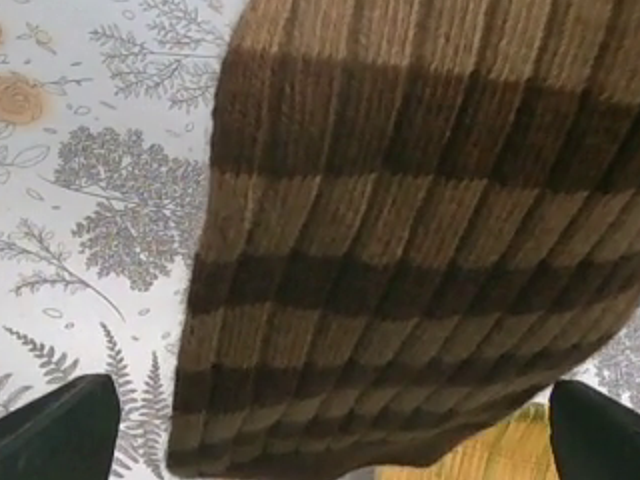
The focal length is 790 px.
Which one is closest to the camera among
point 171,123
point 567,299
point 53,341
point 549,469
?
point 567,299

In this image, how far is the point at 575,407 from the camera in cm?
13.0

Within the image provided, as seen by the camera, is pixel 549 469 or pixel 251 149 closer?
pixel 251 149

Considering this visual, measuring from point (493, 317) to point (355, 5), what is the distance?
0.042 m

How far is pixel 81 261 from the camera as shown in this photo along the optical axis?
14.77 inches

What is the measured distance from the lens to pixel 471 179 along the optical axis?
8.0 centimetres

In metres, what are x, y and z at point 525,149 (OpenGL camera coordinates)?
(0.020, 0.009, -0.078)

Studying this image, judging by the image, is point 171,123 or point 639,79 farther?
point 171,123

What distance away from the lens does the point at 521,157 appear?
0.079 meters

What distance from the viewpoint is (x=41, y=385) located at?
34.1cm

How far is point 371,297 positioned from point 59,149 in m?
0.336

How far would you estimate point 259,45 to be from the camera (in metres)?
0.073

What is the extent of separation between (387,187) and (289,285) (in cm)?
1.6

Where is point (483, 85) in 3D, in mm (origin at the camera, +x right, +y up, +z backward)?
(15, 14, -75)

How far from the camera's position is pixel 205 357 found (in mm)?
92

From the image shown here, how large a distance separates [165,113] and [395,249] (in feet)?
1.217

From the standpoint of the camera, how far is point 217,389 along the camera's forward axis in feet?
0.317

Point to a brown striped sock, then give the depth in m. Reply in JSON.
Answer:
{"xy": [495, 157], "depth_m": 0.078}
